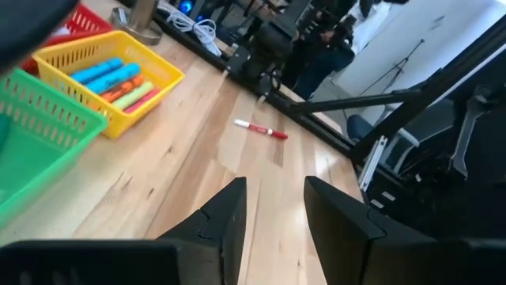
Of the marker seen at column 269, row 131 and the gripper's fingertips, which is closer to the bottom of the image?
The gripper's fingertips.

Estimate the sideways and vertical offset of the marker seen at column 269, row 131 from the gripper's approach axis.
2.0 centimetres right / 10.3 centimetres down.

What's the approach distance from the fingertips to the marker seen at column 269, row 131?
42.1 centimetres.

